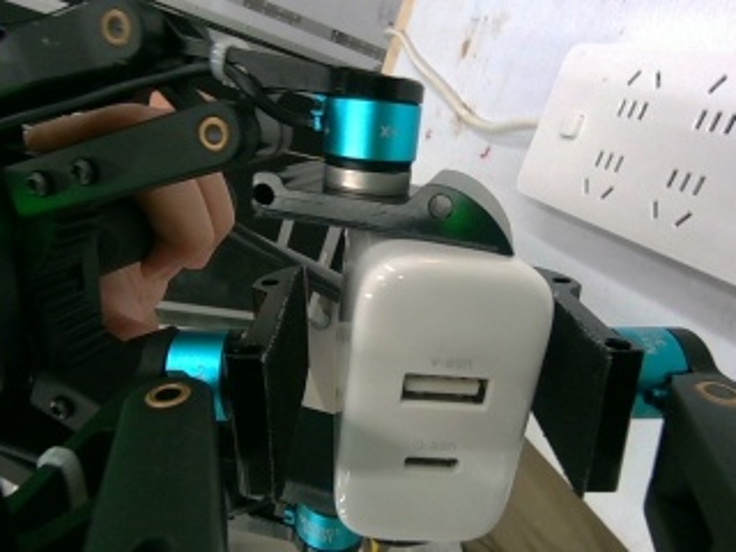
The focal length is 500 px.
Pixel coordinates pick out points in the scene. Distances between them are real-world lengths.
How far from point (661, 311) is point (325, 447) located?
0.696ft

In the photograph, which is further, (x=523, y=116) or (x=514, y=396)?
(x=523, y=116)

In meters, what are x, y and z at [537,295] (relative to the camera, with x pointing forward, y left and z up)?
(0.059, -0.020, -0.002)

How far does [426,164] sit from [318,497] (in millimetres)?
406

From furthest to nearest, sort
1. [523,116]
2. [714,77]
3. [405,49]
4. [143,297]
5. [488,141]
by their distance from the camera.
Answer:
[405,49]
[488,141]
[523,116]
[714,77]
[143,297]

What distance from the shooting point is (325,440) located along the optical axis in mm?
88

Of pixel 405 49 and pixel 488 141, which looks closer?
pixel 488 141

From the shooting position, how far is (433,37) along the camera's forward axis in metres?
0.484

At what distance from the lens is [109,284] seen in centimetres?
12.4

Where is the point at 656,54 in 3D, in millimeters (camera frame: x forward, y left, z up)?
(231, -133, 102)

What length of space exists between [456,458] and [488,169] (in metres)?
0.336

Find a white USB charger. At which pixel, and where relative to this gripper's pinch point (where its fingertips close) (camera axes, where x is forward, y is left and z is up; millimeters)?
(435,346), offset (-54, -1, -2)

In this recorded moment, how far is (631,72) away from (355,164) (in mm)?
232

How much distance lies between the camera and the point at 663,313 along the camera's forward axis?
238 millimetres

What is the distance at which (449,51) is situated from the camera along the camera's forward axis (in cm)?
45.3

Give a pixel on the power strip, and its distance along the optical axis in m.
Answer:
[698, 148], 0.206 m

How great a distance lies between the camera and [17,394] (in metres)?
0.093

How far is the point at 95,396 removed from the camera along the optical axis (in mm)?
86

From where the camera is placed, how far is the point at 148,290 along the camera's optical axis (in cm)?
14.7
